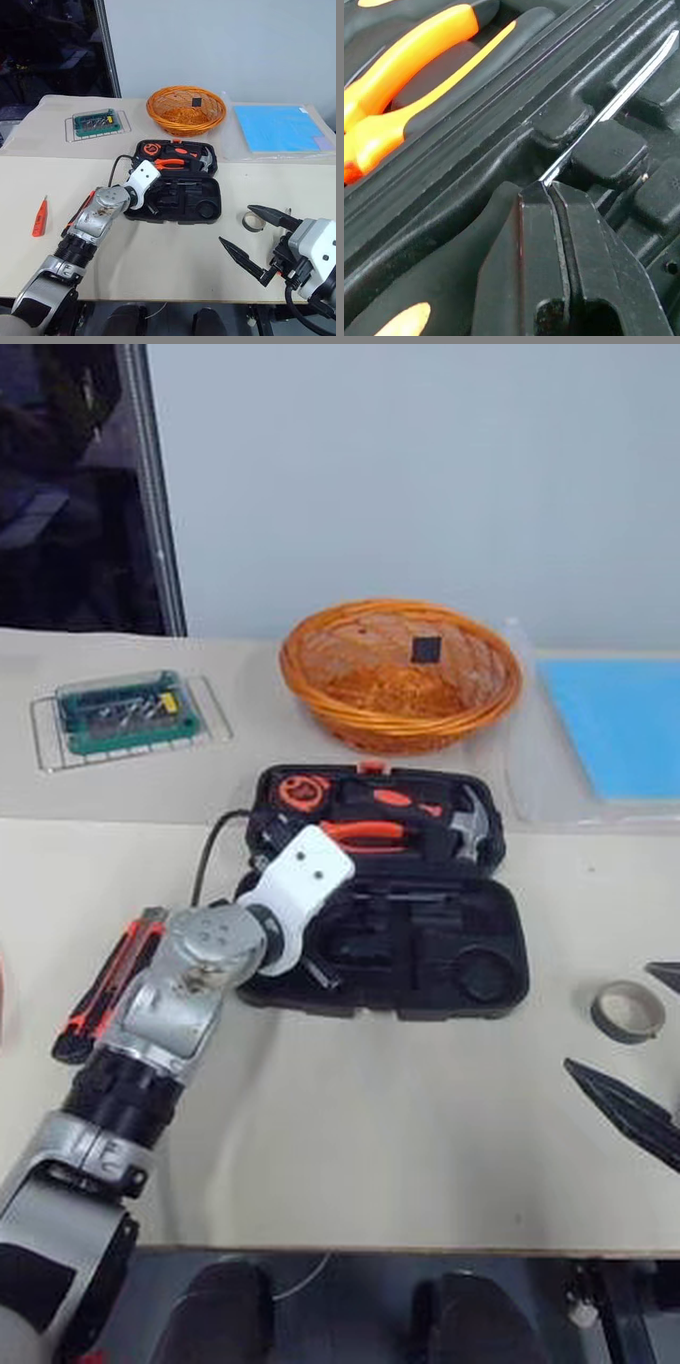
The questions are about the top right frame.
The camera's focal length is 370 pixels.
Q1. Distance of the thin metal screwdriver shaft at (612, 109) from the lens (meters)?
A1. 0.120 meters

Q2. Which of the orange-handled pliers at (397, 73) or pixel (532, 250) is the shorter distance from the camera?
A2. pixel (532, 250)

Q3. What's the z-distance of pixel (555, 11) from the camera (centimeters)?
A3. 14.6 centimeters

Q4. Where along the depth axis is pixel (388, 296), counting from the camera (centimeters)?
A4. 9.0 centimeters

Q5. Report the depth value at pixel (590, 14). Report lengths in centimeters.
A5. 13.4 centimeters

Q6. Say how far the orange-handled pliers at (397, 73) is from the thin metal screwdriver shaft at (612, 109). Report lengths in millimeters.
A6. 83 millimeters

